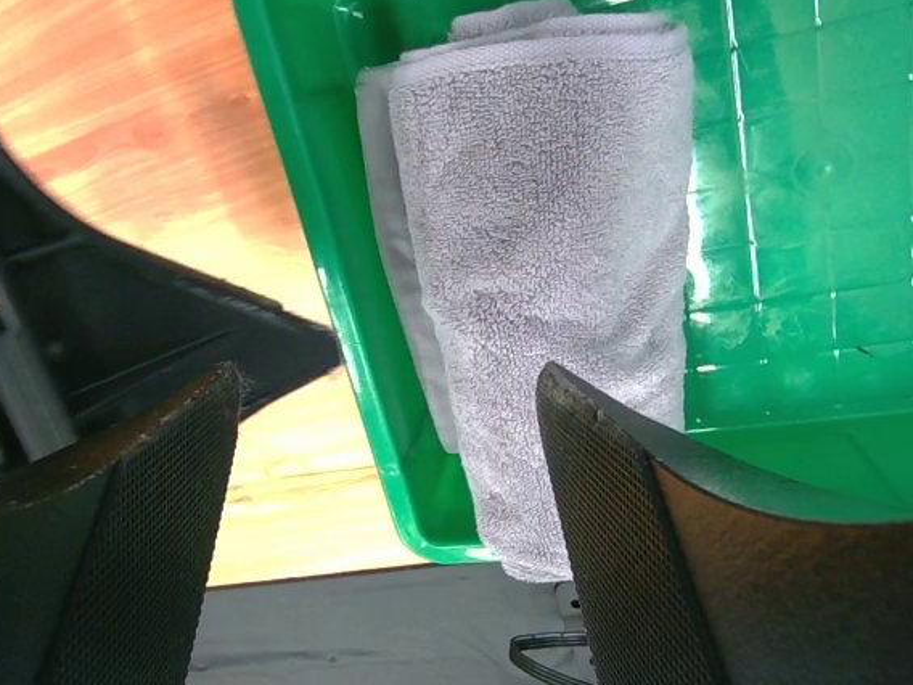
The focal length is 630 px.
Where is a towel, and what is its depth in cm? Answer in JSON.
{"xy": [540, 137], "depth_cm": 17.9}
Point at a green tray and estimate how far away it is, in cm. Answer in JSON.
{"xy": [794, 8], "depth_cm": 21.7}
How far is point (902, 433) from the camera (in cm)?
24.9
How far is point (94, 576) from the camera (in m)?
0.077
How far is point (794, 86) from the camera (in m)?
0.225
